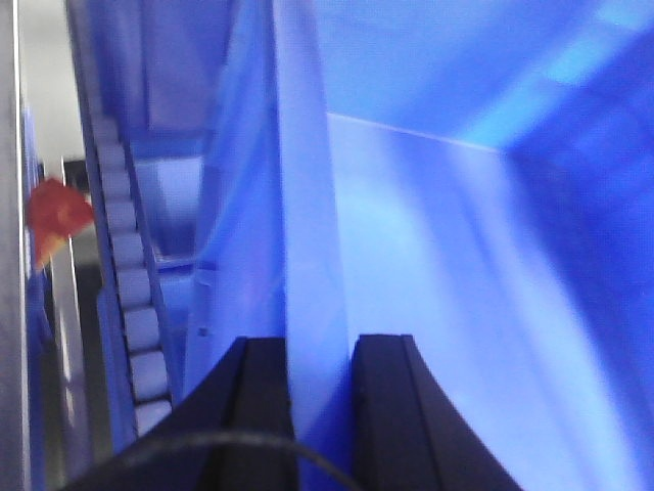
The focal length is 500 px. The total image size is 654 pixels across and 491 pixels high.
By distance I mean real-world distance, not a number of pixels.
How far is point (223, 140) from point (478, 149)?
0.636 ft

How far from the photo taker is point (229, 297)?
7.77 inches

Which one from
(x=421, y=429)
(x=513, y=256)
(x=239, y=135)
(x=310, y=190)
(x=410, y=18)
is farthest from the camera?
(x=513, y=256)

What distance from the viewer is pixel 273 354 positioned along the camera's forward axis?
0.10 meters

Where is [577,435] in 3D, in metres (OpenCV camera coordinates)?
(0.165, 0.134, 0.320)

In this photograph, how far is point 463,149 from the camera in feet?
1.20

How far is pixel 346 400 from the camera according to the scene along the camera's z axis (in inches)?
3.96

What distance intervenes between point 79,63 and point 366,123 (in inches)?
12.50

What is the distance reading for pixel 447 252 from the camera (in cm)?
35.8

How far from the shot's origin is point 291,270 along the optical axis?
119 mm

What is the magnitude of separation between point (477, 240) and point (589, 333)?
95 millimetres

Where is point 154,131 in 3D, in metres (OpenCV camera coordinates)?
(-0.150, -0.086, 0.474)

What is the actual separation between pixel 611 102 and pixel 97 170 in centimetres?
41.2

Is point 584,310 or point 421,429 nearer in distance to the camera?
point 421,429

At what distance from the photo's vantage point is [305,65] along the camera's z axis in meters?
0.16

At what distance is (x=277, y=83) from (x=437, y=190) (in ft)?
0.81

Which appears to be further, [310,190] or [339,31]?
[339,31]

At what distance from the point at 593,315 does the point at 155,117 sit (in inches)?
15.36

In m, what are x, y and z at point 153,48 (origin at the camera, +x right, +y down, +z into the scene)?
(-0.128, -0.138, 0.403)

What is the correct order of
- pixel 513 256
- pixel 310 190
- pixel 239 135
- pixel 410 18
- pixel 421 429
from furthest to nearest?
pixel 513 256 → pixel 410 18 → pixel 239 135 → pixel 310 190 → pixel 421 429

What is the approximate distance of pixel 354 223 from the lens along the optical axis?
1.144 ft

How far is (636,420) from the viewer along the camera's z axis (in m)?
0.33

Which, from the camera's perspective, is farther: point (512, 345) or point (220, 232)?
point (512, 345)
